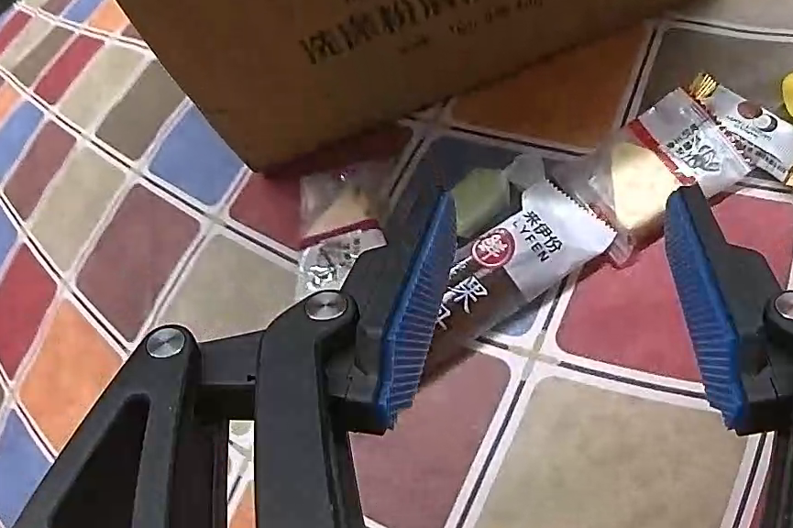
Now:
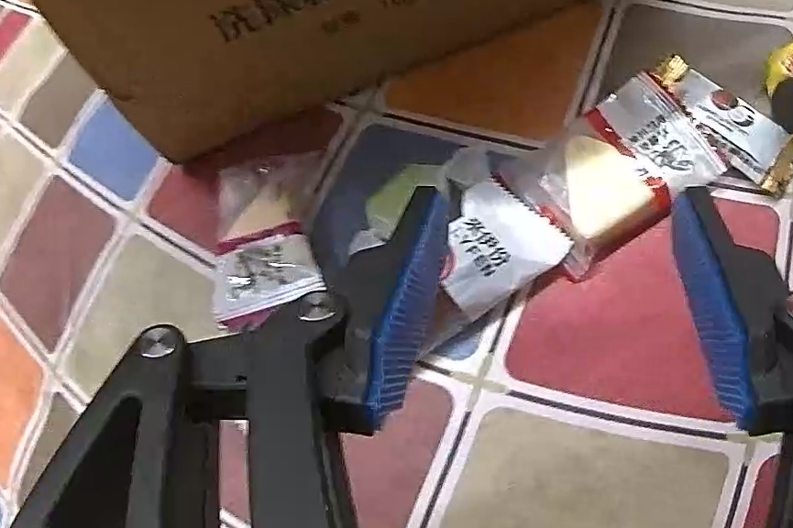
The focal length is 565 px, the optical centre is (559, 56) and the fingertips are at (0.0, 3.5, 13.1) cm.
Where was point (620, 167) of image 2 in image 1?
[659, 169]
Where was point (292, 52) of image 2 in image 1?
[369, 73]
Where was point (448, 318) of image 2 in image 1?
[507, 299]
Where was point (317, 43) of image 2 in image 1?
[393, 64]
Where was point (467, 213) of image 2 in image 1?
[525, 207]
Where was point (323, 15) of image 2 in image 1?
[398, 40]
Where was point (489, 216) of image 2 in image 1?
[544, 211]
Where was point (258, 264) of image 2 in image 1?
[338, 256]
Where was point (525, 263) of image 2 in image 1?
[575, 251]
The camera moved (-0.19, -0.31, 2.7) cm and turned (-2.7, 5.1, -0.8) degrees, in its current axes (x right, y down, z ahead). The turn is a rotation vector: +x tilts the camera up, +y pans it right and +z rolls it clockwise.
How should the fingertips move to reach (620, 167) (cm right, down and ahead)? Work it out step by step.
Match in image 1: (659, 169)
Lens distortion: too large to triangulate
Estimated depth ≈ 16.5 cm
Right of the camera = (x - centre x) × depth / focal length = (620 - 559) × 16.5 / 565 = 1.8 cm
Down from the camera = (y - centre y) × depth / focal length = (167 - 56) × 16.5 / 565 = 3.2 cm
Offset = (right, down, depth) - fingertips = (1.8, 3.2, 16.5) - (0.0, 3.5, 13.1) = (1.8, -0.3, 3.4) cm
Between the fingers? no
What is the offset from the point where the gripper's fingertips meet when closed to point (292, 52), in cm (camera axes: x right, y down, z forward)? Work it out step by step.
Match in image 1: (369, 73)
Lens distortion: too large to triangulate
Estimated depth ≈ 17.0 cm
Right of the camera ≈ -8.7 cm
Down from the camera ≈ -0.1 cm
Offset = (right, down, depth) - fingertips = (-8.7, -0.1, 17.0) - (0.0, 3.5, 13.1) = (-8.7, -3.6, 3.9) cm
Between the fingers? no
